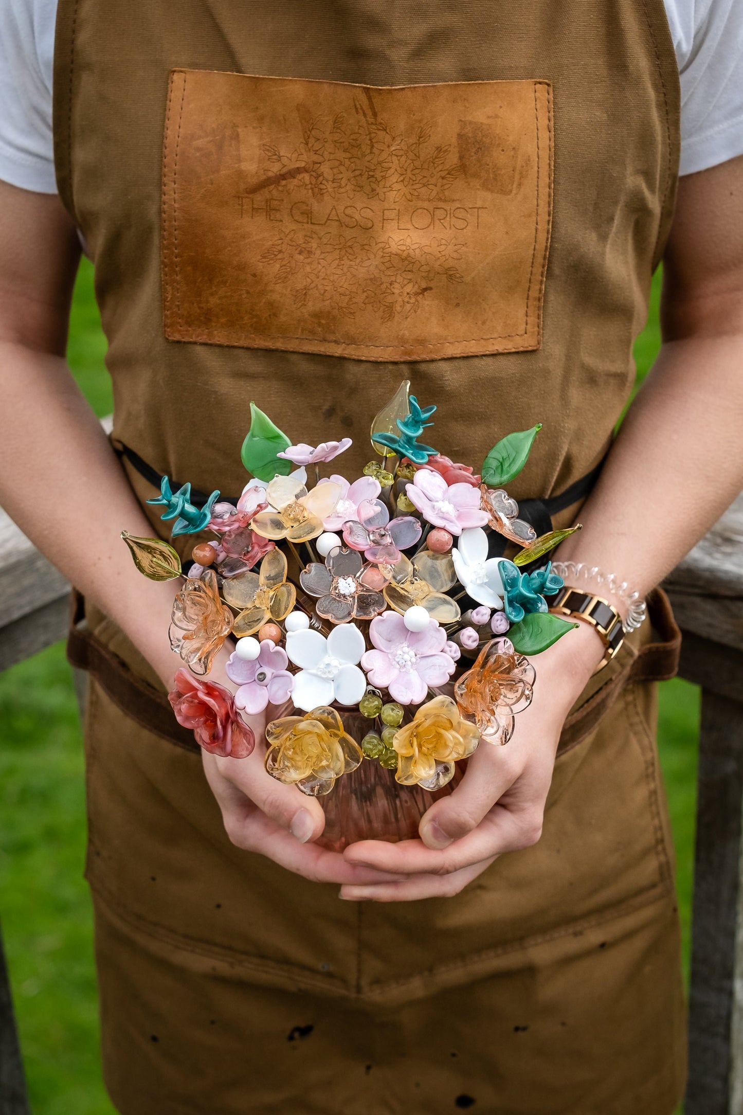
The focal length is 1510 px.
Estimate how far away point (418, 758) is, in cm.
73.8
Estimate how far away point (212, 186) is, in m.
0.82
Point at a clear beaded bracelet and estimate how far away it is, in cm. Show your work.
Position in the image: (608, 585)
Endpoints: (556, 561), (645, 614)
Size in pixels = √((645 - 556)² + (614 - 561)²) = 104 px
Actual size ≈ 6.1 cm
Distance from the camera = focal length × actual size / size in pixels = 1510 × 6.1 / 104 = 88.6 cm
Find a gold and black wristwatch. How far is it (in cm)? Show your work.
Position in the image: (593, 616)
Endpoints: (560, 589), (620, 645)
Size in pixels = √((620 - 560)² + (645 - 589)²) = 82 px
Actual size ≈ 4.7 cm
Distance from the camera = focal length × actual size / size in pixels = 1510 × 4.7 / 82 = 86.5 cm
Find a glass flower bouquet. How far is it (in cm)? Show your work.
Position in the image: (360, 615)
Endpoints: (326, 843), (406, 381)
Size in pixels = √((406 - 326)² + (843 - 381)²) = 469 px
Actual size ≈ 23.0 cm
Distance from the camera = focal length × actual size / size in pixels = 1510 × 23.0 / 469 = 74.1 cm
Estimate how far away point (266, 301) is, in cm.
83.5
